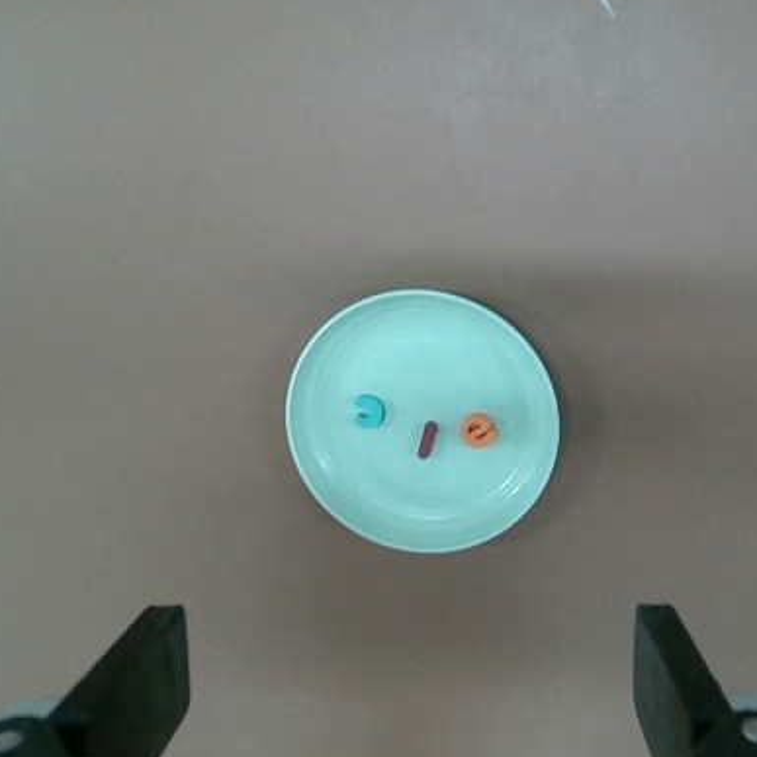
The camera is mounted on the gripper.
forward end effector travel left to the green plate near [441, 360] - 385 mm
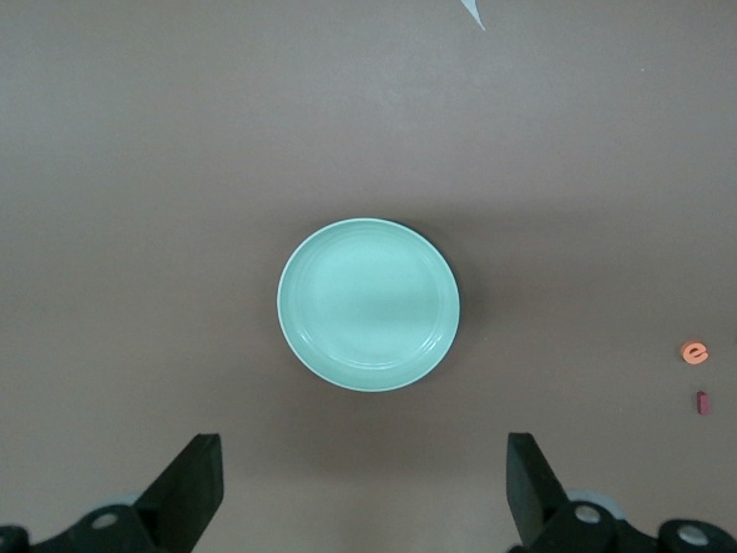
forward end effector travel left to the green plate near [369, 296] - 374 mm
